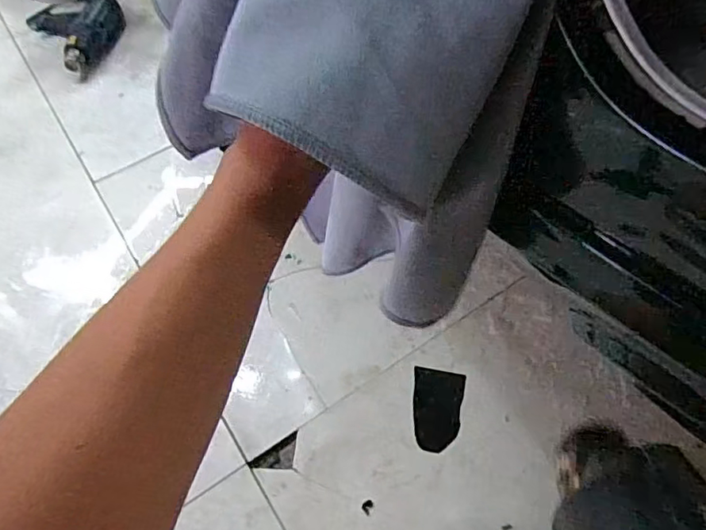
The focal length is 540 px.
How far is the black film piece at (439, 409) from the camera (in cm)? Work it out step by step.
Endpoints: (440, 370), (430, 452)
Actual size ≈ 10.6 cm
Size in pixels = √((440 − 430)² + (452 − 370)²) = 83 px
Distance from the camera = focal length × actual size / size in pixels = 540 × 10.6 / 83 = 69.0 cm
